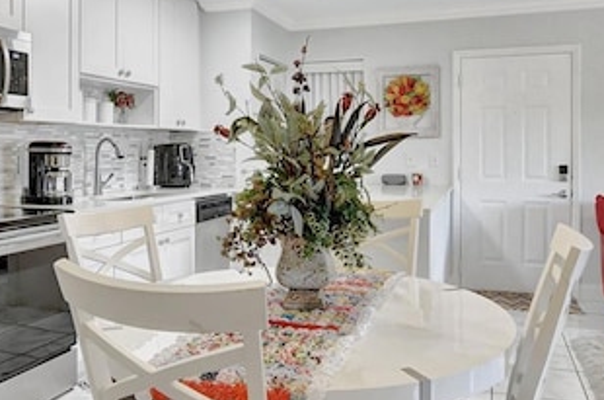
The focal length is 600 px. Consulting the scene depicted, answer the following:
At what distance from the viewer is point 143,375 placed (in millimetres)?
981

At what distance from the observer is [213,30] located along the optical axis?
466cm

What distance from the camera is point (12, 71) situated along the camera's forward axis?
2.82 metres

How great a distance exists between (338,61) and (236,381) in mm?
4608

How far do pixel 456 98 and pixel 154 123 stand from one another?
8.43 feet

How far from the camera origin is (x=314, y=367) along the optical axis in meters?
1.21

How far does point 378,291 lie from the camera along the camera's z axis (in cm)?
181

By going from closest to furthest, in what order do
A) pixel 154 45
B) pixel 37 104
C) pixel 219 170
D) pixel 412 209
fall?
pixel 412 209
pixel 37 104
pixel 154 45
pixel 219 170

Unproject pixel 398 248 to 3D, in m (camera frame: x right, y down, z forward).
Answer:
(0.58, 0.29, 3.72)

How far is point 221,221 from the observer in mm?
4280

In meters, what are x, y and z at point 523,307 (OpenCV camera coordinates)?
(1.64, 0.79, 4.58)

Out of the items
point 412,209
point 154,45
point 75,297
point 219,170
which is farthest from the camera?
point 219,170

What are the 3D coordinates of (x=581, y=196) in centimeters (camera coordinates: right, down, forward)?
(222, -4, 487)

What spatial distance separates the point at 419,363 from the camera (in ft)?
4.14

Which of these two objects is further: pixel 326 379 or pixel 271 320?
pixel 271 320

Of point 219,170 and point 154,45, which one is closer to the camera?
point 154,45

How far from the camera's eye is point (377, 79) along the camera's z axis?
5.37 meters

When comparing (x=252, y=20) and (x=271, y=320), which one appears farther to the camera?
(x=252, y=20)

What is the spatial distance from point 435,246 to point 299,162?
2.37 metres

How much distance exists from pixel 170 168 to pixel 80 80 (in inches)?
41.3

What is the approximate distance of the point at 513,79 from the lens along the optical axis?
500cm

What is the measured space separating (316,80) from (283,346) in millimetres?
4508

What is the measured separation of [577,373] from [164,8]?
3.43m
